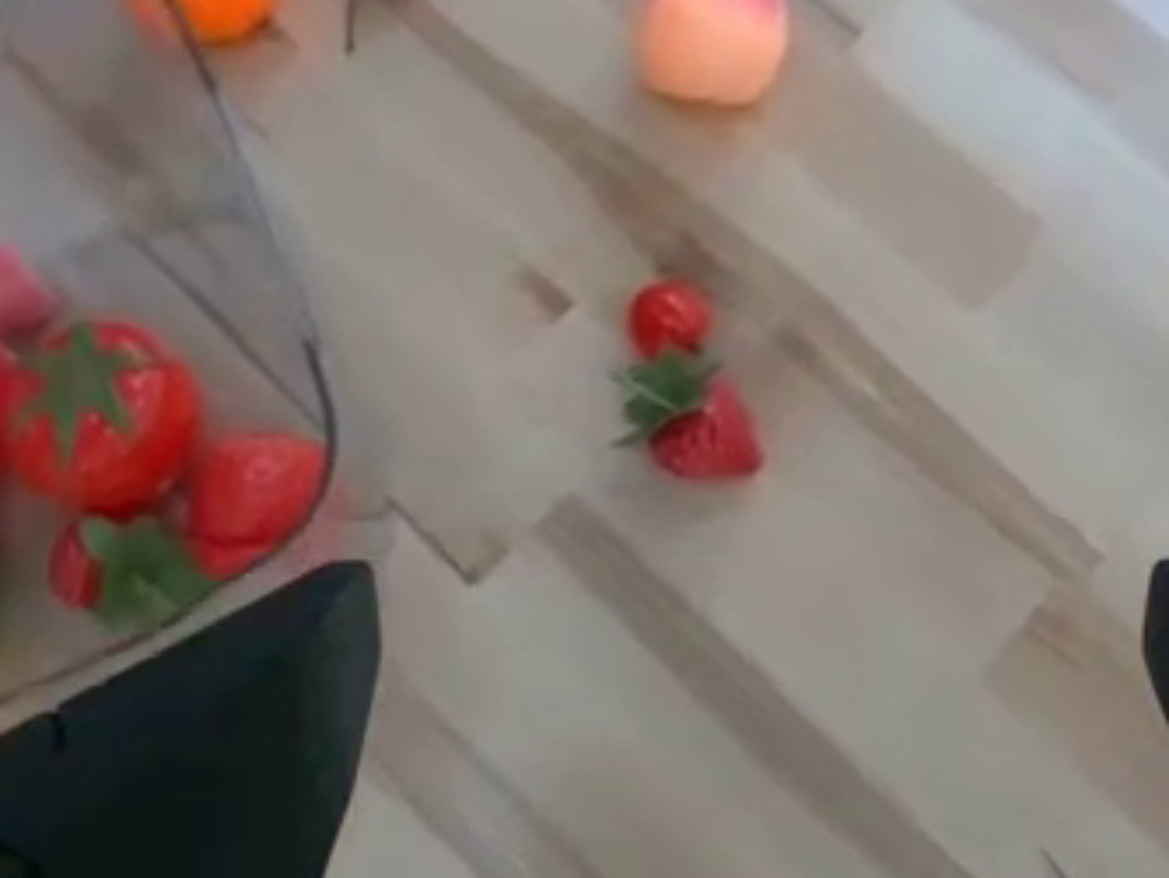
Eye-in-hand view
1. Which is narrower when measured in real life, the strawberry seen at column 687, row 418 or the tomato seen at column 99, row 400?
The strawberry
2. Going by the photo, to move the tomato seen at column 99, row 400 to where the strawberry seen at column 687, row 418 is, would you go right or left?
Right
